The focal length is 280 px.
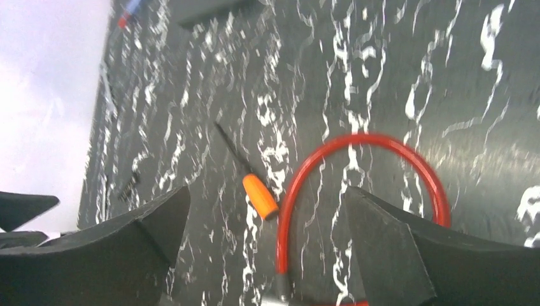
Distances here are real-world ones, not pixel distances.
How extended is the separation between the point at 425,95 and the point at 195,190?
0.35 m

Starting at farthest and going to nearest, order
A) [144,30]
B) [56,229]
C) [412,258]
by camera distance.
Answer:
[56,229], [144,30], [412,258]

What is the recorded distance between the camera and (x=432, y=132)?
10.34 inches

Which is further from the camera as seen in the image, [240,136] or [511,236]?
[240,136]

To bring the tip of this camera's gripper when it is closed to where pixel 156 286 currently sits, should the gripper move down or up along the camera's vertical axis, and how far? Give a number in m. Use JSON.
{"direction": "down", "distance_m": 0.033}

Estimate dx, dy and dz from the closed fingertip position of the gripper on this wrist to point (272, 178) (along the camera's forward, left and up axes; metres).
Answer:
(0.216, -0.011, -0.013)

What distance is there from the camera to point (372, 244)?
0.360 ft

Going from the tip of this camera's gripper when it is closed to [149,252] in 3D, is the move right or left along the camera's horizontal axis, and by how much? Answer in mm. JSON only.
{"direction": "left", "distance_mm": 36}

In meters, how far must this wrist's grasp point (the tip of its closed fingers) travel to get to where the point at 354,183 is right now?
0.18

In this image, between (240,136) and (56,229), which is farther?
(56,229)

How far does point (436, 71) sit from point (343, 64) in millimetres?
98

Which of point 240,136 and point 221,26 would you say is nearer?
point 240,136

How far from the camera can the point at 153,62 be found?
0.57 metres

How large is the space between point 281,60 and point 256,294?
0.31 m

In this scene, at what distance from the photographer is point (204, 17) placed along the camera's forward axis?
1.535 feet

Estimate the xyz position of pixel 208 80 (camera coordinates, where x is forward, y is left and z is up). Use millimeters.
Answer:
(461, 103, 127)

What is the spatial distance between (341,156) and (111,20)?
728mm

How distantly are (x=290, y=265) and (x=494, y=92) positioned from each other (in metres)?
0.27

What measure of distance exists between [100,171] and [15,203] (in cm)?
28.9

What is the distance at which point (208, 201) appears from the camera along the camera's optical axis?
1.420 ft

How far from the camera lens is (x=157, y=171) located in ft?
1.71

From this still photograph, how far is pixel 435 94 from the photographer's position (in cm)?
26.4

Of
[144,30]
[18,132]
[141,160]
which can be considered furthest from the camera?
[18,132]

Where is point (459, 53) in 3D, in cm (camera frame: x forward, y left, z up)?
(25.6, -17.7, 9.6)

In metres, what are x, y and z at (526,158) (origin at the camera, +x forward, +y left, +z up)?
(0.221, -0.208, -0.002)

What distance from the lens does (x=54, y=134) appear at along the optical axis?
70.9cm

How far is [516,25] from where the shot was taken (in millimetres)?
233
